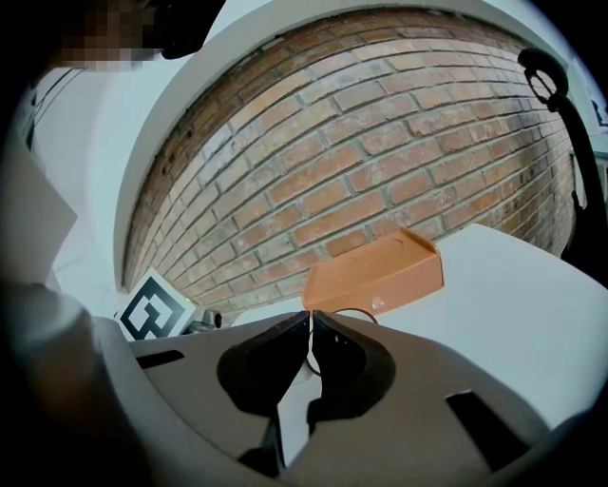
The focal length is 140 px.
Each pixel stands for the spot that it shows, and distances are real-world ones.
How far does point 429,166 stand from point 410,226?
149mm

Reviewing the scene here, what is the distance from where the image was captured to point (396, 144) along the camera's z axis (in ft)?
0.819

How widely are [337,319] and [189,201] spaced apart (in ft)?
1.810

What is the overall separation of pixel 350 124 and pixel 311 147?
102mm

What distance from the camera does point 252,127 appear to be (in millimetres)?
290

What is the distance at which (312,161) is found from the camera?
0.972ft

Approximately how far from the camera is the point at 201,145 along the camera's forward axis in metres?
0.324

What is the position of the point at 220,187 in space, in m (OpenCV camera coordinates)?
(-0.249, -0.154, 0.356)

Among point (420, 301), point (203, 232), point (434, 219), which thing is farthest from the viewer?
point (203, 232)

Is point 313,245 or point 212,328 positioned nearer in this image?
point 212,328

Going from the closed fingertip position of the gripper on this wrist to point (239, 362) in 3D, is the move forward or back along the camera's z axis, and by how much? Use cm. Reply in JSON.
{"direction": "back", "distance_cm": 6.1}

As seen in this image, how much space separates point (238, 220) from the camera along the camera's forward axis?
1.234 ft

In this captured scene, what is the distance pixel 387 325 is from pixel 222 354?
235mm

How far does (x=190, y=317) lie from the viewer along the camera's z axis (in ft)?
0.285

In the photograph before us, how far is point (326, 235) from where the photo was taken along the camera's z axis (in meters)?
0.345

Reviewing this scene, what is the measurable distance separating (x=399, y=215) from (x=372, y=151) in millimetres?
155

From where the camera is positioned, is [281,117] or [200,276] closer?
[281,117]

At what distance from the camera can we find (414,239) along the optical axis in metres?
0.239

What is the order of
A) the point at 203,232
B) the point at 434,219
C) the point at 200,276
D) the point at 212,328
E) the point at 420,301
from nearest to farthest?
1. the point at 212,328
2. the point at 420,301
3. the point at 434,219
4. the point at 203,232
5. the point at 200,276

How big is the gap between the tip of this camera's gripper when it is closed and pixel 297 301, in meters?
0.315

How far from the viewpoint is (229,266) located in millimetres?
438

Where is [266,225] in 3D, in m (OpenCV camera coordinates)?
(-0.111, -0.042, 0.366)

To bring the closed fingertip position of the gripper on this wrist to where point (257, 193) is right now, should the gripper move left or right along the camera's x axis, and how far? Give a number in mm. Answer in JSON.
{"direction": "left", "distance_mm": 122}

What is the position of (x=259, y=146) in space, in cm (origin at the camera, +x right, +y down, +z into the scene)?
(-12.0, -23.3, 30.4)

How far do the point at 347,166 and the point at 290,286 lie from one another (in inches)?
13.84

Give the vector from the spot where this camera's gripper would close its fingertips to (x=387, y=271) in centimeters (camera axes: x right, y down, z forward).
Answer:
(13.3, -0.6, 10.5)

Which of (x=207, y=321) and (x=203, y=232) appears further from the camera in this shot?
(x=203, y=232)
